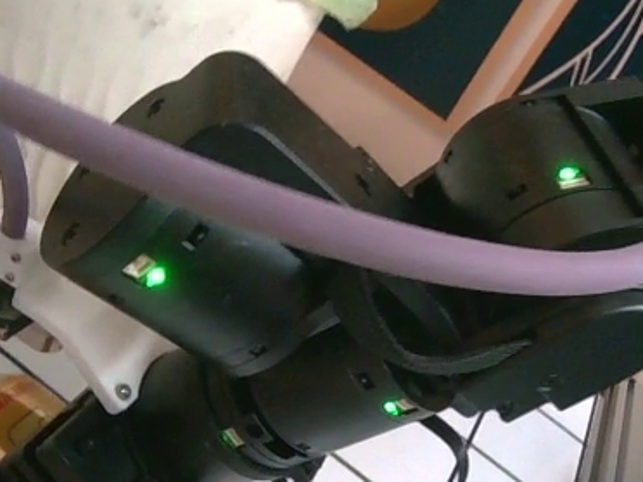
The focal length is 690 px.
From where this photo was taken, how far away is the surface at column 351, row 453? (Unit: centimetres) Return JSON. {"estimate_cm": 47.6}
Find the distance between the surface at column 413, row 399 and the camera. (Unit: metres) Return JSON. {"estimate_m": 0.190}
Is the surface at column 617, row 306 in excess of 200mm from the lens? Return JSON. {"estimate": false}
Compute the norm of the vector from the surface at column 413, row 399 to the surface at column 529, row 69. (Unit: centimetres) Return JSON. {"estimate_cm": 55.1}
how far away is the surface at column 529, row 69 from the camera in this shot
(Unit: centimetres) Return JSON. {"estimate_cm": 66.8}
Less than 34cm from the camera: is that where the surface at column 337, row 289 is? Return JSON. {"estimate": true}
